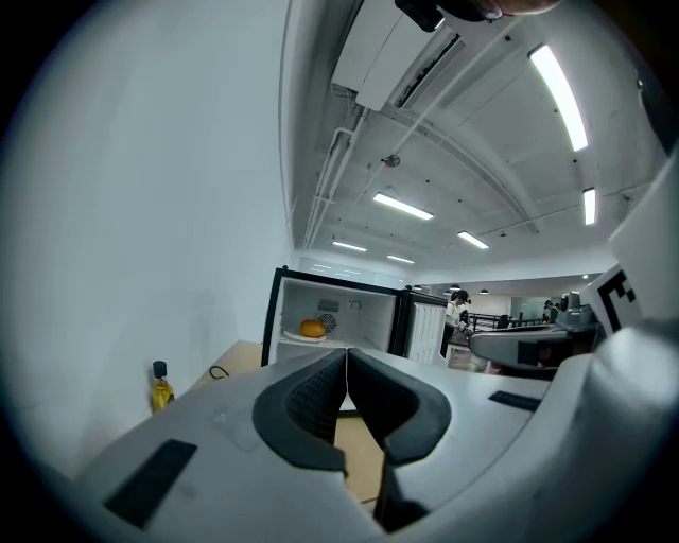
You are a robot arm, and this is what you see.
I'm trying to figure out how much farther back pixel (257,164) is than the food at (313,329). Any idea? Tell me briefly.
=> Close to 6.2 inches.
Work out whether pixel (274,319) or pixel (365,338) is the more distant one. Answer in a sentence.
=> Pixel (365,338) is further.
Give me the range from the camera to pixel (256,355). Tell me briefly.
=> About 29.0 inches from the camera.
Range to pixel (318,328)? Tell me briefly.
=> 20.6 inches, roughly.
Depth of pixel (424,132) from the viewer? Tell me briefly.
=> Depth: 59.7 inches.
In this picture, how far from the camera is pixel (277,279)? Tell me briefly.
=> Approximately 16.8 inches.
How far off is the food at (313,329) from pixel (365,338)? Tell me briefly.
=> Just about 9.3 inches.
